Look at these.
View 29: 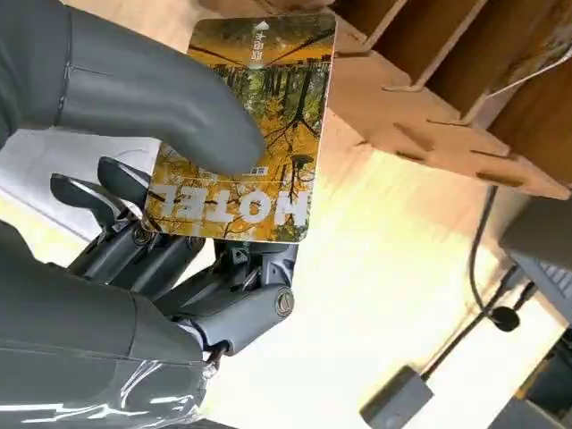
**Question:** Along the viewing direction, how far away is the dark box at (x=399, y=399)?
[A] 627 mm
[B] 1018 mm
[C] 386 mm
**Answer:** C

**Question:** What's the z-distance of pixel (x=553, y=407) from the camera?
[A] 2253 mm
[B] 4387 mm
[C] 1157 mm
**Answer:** A

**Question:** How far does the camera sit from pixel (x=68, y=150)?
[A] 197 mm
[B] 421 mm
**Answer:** A

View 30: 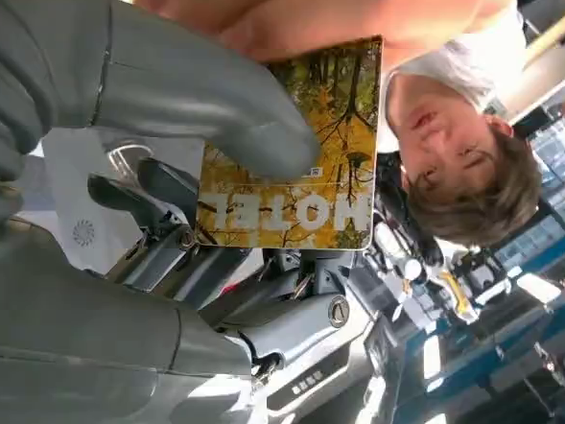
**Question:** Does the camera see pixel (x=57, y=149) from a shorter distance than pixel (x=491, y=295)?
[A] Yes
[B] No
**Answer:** A

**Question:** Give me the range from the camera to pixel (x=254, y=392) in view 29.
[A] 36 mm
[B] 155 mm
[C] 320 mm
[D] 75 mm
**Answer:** C

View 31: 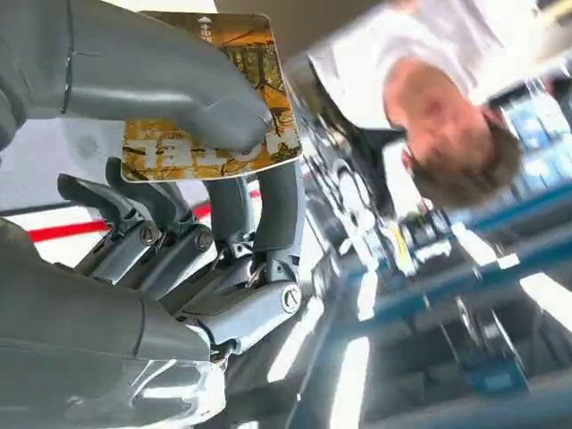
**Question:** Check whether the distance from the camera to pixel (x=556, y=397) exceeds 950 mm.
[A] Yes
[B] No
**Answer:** A

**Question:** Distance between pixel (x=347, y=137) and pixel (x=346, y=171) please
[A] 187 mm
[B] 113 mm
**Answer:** A

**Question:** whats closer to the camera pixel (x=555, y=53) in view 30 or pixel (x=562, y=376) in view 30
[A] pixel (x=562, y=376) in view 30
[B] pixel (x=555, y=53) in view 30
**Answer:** A

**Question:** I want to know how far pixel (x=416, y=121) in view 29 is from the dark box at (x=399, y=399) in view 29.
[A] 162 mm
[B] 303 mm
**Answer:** B

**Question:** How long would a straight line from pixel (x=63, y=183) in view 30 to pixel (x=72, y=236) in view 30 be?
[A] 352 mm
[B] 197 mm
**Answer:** B

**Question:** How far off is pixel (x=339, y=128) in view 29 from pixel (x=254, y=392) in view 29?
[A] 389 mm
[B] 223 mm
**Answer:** B

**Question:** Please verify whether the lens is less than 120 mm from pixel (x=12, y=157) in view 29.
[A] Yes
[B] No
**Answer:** B

